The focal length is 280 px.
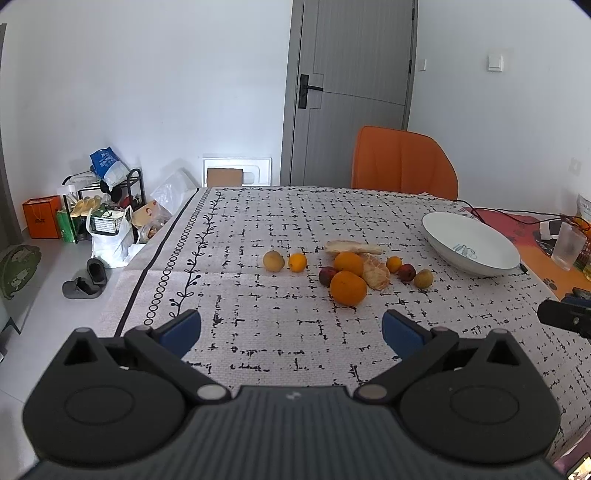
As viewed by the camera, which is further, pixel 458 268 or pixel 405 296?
pixel 458 268

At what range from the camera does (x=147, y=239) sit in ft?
5.24

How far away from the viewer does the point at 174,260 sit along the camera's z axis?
354 millimetres

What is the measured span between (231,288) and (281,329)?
3.35 inches

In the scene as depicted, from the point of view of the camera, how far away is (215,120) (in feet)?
5.24

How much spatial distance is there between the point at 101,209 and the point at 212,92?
1.04 meters

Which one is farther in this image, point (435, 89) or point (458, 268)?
point (435, 89)

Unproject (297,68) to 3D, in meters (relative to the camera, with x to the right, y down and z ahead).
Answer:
(0.027, -1.125, 1.474)

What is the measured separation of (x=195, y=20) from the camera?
1223 millimetres

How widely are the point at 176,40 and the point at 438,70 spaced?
166.0 centimetres

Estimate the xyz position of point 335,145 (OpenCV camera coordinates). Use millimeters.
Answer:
(281, -690, 1762)

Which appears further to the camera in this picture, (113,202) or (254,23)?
(113,202)

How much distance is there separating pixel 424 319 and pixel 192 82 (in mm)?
1813

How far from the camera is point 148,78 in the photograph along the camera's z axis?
54.04 inches

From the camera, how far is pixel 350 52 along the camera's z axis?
1.44 meters

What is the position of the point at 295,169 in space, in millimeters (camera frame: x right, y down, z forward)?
(11, -525, 1819)

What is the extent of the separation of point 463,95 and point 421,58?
0.55m

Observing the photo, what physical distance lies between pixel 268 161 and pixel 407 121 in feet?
3.40

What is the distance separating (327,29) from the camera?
134.4 cm

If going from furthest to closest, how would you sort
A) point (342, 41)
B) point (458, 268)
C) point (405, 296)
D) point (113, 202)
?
point (113, 202) > point (342, 41) > point (458, 268) > point (405, 296)

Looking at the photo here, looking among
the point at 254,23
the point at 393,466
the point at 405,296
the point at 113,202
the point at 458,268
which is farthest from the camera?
the point at 113,202

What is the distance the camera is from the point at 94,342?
6.9cm

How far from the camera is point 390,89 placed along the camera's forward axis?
1584 millimetres
